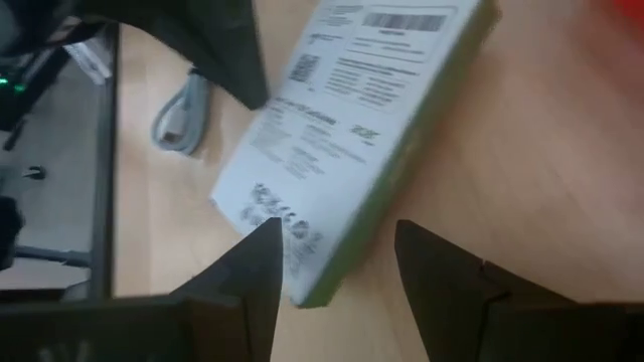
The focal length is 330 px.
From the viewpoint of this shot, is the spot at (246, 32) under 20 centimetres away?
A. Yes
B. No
A. Yes
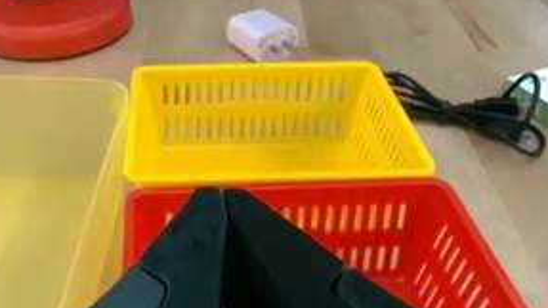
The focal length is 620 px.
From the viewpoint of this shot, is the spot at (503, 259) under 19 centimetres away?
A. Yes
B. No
B. No
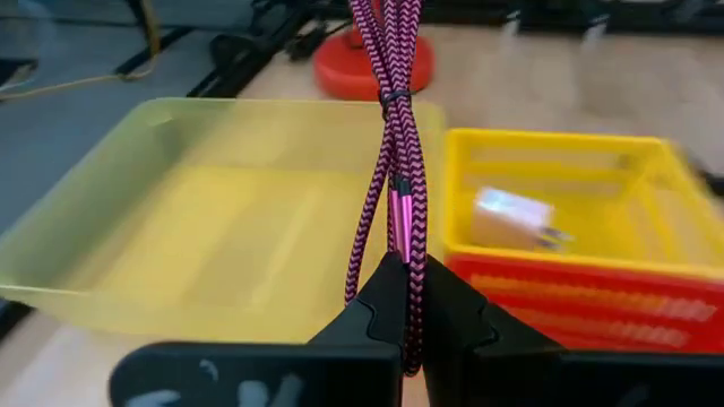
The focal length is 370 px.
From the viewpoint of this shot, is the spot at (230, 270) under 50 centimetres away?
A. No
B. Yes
B. Yes
